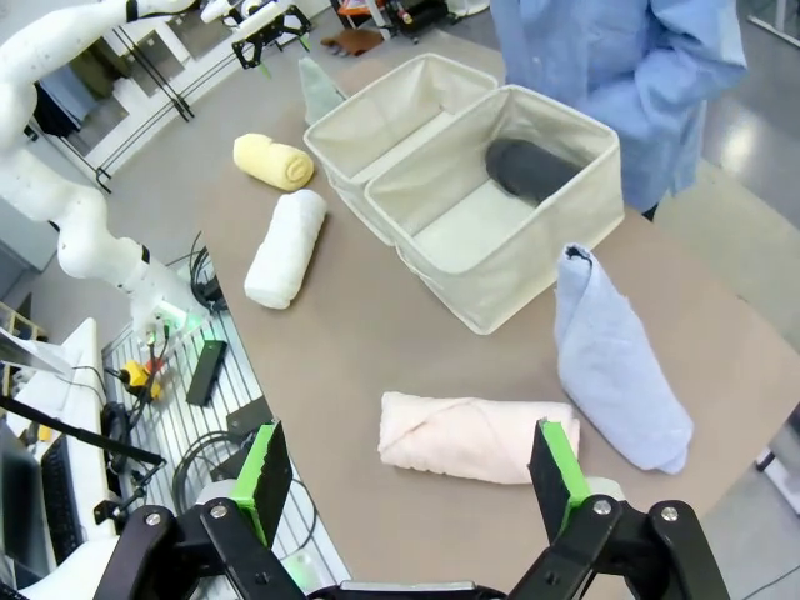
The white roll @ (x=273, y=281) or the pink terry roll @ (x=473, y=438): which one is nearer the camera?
the pink terry roll
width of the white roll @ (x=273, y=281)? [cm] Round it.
about 8 cm
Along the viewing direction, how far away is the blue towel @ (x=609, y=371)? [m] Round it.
about 0.40 m
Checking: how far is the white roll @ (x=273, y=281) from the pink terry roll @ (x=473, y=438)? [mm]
about 393 mm
